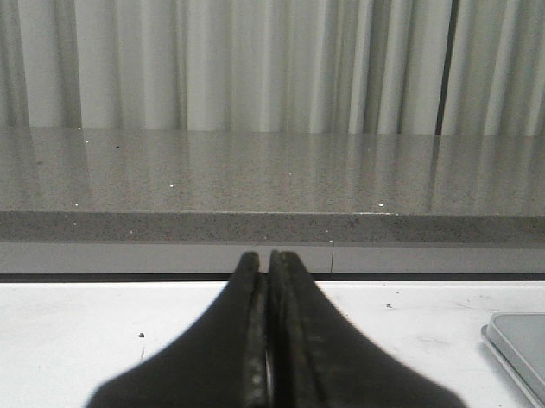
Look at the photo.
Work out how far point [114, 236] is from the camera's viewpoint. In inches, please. Roughly 21.0 inches from the viewpoint.
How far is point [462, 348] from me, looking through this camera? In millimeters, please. That's 439 millimeters.
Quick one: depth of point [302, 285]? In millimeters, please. It's 95 millimeters away.
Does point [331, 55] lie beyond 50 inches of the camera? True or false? False
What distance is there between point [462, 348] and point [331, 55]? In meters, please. Around 0.791 meters, point to point.
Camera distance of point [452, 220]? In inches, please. Estimated at 21.2 inches.
